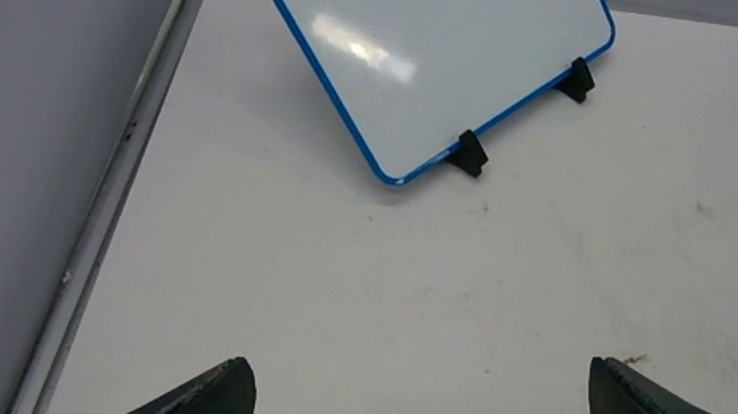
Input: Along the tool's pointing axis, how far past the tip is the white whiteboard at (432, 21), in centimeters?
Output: About 41.4 cm.
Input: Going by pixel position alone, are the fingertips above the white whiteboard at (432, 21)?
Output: No.
